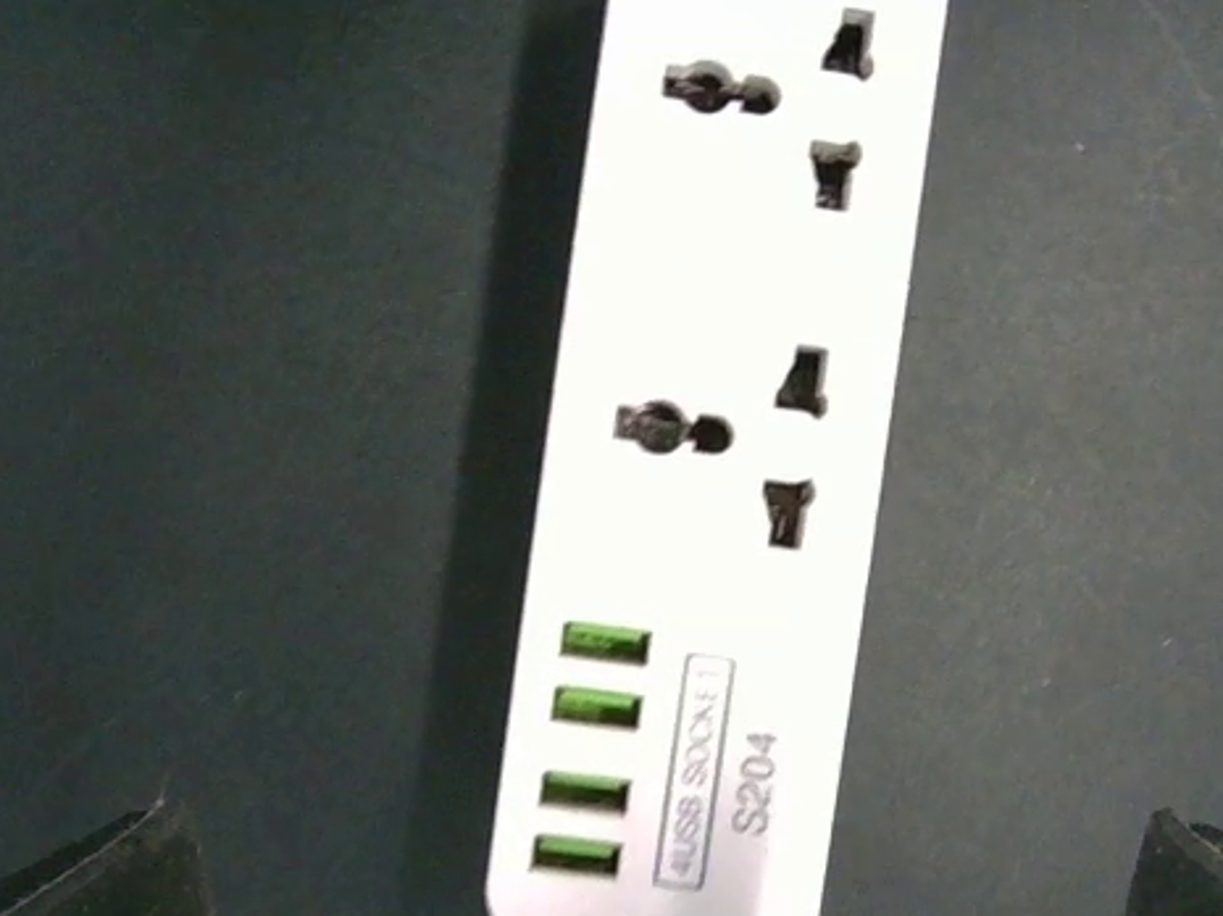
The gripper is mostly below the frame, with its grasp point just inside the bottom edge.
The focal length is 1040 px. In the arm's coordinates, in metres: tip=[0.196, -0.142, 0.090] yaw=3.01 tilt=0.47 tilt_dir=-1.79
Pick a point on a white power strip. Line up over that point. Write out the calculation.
White power strip: pixel (764, 93)
Spot straight below the gripper: (653, 748)
Offset right in the picture ≈ 0.016 m
Offset up in the picture ≈ 0.098 m
Picture right, in the arm's axes = (cos(yaw), sin(yaw)) = (cos(3.01), sin(3.01)) = (-0.991, 0.131)
Picture up, in the arm's axes = (-sin(yaw), cos(yaw)) = (-0.131, -0.991)
Move = offset right × picture right + offset up × picture up = 0.016 × (-0.991, 0.131) + 0.098 × (-0.131, -0.991) = (-0.029, -0.095) m
Target = tip + move = (0.196, -0.142) + (-0.029, -0.095) = (0.167, -0.237) m
Length of the move = √((-0.029)² + (-0.095)²) = 0.099 m
Lined up before moving (within 0.02 m)? 0.099 ≥ 0.02, so no
